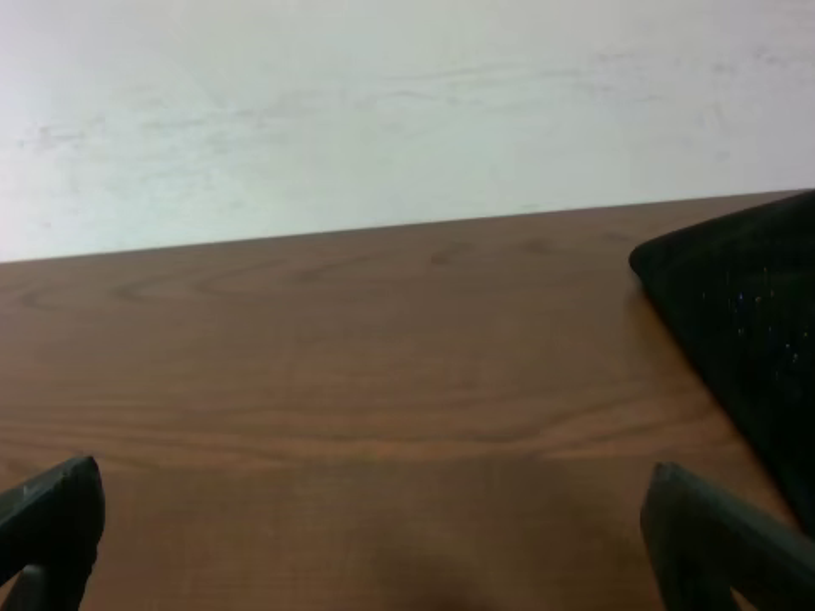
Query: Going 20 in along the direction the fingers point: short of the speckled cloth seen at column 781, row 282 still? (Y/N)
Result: N
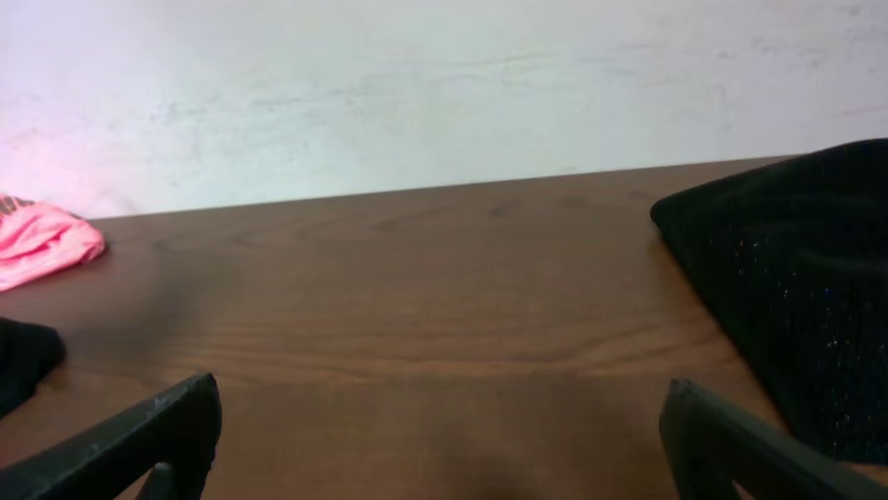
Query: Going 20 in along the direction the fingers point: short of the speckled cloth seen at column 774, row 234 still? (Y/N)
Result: N
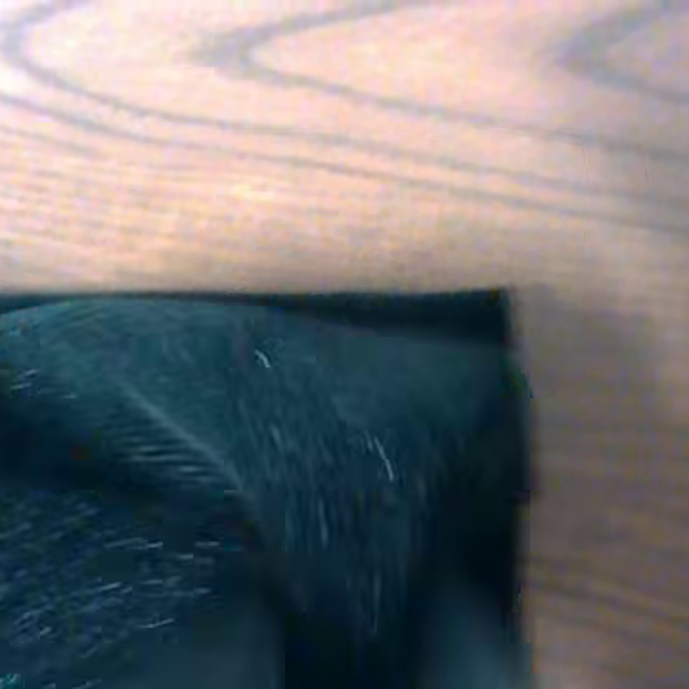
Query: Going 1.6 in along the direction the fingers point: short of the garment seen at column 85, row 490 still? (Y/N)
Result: Y
